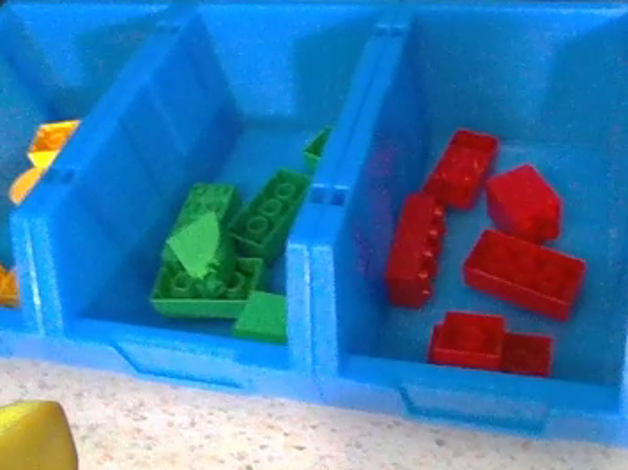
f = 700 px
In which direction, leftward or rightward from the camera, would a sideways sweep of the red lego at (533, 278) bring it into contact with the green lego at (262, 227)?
leftward
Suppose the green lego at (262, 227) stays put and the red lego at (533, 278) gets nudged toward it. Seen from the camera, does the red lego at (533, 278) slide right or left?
left
